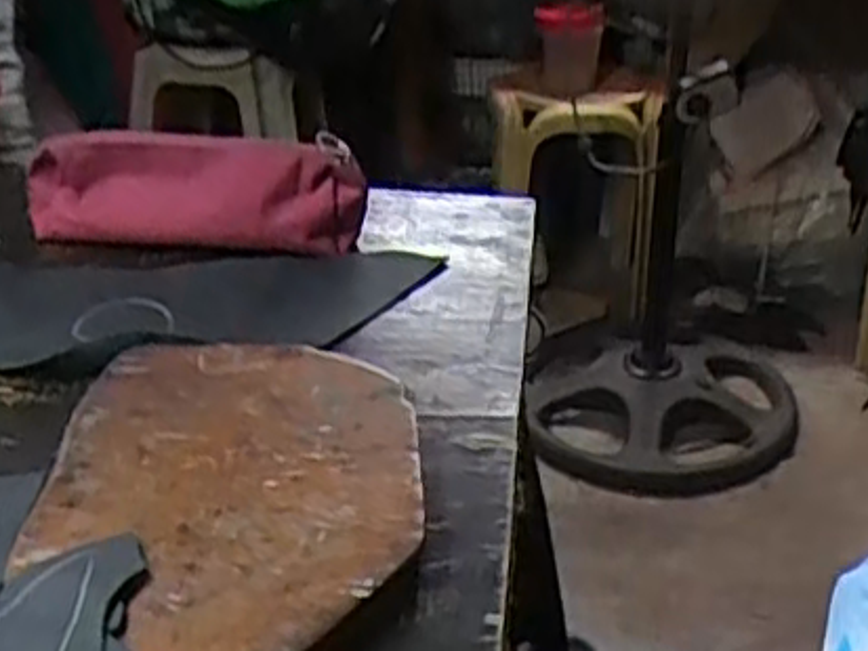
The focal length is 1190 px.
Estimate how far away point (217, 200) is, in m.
0.820
